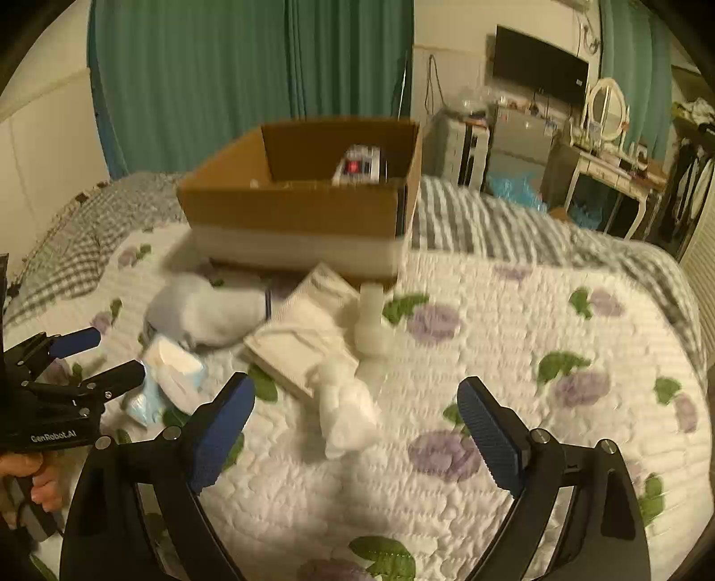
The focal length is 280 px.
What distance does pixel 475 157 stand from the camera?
1366 mm

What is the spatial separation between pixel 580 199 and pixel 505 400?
2158 millimetres

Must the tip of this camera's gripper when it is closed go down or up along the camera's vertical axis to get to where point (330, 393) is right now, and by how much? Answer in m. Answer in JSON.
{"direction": "down", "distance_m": 0.021}

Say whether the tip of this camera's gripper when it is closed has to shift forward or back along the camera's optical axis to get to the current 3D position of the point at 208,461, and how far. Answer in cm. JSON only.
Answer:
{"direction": "back", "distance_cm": 6.5}

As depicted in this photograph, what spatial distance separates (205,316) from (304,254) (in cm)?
9.8

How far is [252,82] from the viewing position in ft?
3.955

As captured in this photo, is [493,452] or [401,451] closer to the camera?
[493,452]

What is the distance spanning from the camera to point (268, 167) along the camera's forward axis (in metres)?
0.361

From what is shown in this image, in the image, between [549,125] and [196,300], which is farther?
[549,125]

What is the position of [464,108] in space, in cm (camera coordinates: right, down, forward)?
(64.1, -113.0, 124.3)

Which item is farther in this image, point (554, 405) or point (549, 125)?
point (549, 125)

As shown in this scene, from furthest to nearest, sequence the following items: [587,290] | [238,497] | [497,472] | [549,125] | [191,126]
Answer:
[549,125] → [191,126] → [587,290] → [238,497] → [497,472]

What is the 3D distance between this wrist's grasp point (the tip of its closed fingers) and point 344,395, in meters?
0.040

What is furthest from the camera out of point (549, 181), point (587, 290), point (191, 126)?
point (549, 181)

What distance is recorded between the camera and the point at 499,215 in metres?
0.356

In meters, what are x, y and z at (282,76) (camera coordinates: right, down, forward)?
(-0.537, -1.627, 1.453)

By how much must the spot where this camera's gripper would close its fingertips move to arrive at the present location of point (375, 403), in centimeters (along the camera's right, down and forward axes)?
(1.3, 3.7, 5.8)

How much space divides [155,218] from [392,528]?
21.52 inches

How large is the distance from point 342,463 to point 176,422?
0.127 m

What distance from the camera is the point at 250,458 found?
6.13 inches

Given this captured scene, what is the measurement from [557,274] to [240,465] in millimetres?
344

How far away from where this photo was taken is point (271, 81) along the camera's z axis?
53.80 inches

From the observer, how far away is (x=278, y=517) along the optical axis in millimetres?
123

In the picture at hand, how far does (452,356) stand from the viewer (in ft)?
0.682

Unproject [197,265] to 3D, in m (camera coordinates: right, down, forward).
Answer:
(-0.196, -0.044, 0.298)

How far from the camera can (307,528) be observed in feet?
0.391

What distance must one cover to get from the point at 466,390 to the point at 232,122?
5.568 ft
